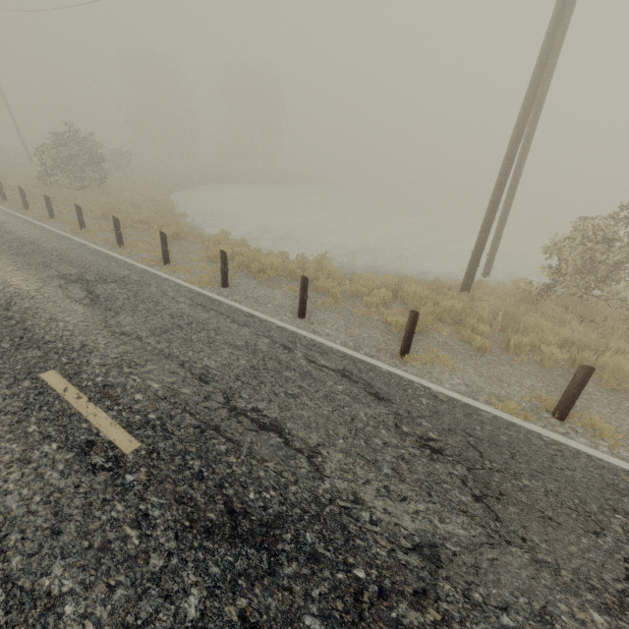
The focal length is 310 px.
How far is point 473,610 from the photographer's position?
255 cm

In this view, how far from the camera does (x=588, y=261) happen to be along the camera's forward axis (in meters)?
9.05

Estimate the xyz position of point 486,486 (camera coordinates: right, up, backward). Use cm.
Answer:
(197, -197, -360)

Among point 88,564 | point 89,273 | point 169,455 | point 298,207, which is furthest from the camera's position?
point 298,207

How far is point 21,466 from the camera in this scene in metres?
3.29

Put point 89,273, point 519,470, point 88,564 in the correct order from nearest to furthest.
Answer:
point 88,564 < point 519,470 < point 89,273

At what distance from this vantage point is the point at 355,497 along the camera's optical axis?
3312mm

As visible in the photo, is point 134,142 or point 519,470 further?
point 134,142

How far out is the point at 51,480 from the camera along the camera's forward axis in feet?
10.5

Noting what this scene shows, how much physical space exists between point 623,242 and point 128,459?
12.1 meters

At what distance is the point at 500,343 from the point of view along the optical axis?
719 centimetres

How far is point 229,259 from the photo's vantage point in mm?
10750

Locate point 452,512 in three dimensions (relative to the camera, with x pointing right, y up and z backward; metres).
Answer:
(1.44, -2.06, -3.27)

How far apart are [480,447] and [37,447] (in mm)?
5300

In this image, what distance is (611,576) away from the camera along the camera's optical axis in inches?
113

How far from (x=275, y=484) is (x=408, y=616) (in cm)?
156

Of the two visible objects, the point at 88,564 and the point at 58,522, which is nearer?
the point at 88,564

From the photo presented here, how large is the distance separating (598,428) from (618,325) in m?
4.52

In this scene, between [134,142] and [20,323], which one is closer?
[20,323]

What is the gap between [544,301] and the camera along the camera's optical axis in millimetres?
9125
